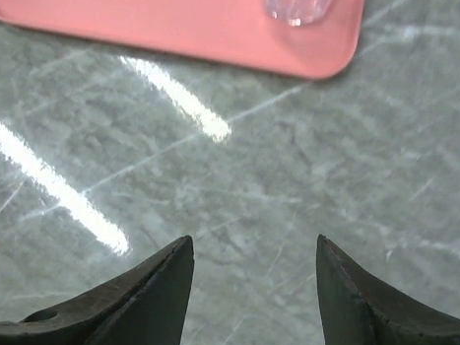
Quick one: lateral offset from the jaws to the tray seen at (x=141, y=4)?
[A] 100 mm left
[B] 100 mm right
[A]
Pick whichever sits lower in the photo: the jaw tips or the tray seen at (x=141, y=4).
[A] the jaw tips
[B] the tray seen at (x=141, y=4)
[A]
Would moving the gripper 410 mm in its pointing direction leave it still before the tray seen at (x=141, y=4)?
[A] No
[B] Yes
[A]
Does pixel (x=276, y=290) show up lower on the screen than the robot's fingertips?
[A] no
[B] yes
[B]
